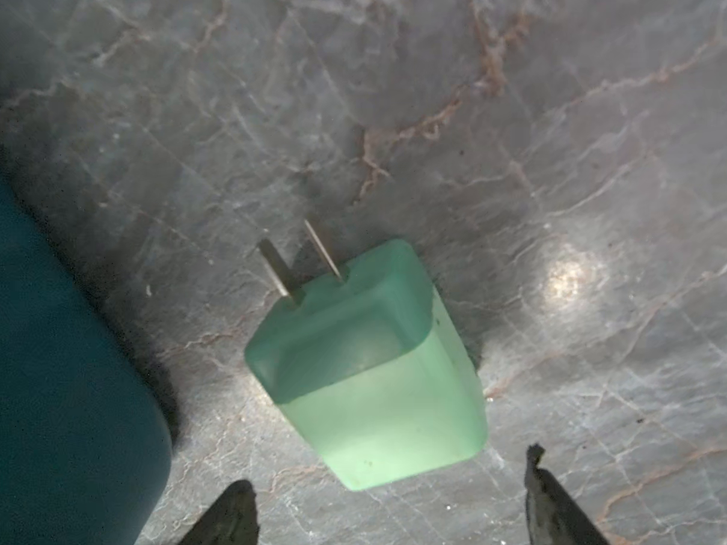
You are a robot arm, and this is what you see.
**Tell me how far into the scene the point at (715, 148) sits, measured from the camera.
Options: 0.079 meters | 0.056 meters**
0.079 meters

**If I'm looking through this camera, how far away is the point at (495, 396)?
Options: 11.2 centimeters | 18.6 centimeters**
11.2 centimeters

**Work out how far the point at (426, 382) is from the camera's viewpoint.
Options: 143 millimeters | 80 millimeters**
80 millimeters

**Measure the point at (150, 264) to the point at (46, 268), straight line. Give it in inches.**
1.0 inches

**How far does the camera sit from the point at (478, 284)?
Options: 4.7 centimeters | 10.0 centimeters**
10.0 centimeters

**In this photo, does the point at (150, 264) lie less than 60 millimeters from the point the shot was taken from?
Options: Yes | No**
No

